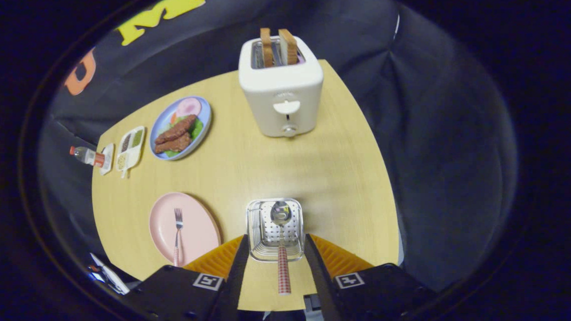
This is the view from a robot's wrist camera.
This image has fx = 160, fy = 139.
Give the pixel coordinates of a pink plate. [201, 235]
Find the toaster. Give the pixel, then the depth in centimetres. [280, 88], 19.0 cm
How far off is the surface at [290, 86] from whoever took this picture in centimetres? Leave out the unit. 19.0
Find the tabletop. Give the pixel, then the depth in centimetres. [346, 185], 29.6 cm
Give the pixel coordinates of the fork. [179, 226]
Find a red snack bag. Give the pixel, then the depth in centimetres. no red snack bag visible
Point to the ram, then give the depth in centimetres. not in the image
